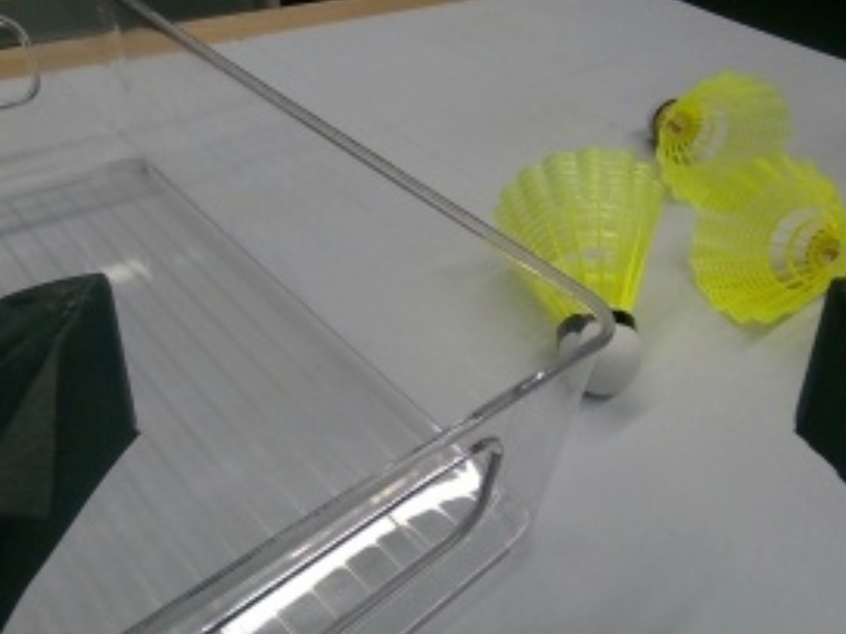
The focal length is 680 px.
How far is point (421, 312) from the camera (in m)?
0.199
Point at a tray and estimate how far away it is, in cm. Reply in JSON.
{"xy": [356, 386], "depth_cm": 22.4}
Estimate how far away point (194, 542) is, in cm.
17.5
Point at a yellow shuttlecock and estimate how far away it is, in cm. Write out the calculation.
Position in the image: (779, 237)
Opposite edges: (735, 171), (807, 301)
Span in pixels = √((807 − 735)² + (301 − 171)²) = 149 px
Actual span ≈ 6.1 cm
Distance from the camera = focal length × actual span / span in pixels = 680 × 6.1 / 149 = 27.8 cm
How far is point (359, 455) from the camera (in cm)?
20.2
